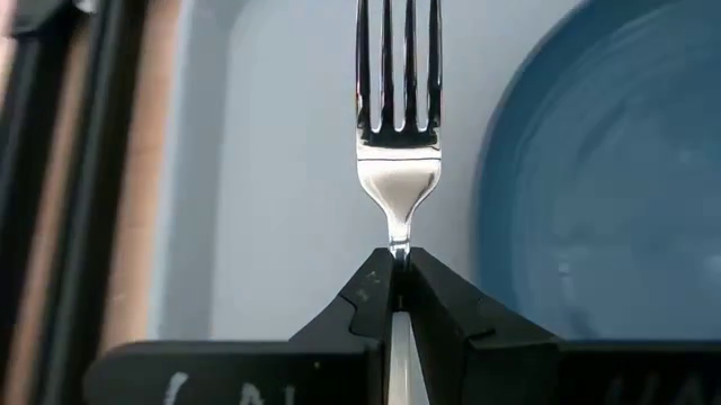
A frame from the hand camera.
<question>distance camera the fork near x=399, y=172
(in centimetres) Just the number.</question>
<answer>10.7</answer>
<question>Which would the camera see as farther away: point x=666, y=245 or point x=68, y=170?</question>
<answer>point x=68, y=170</answer>
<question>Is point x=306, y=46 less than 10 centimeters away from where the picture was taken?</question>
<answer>No.</answer>
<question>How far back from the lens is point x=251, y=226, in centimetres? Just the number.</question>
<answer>18.1</answer>
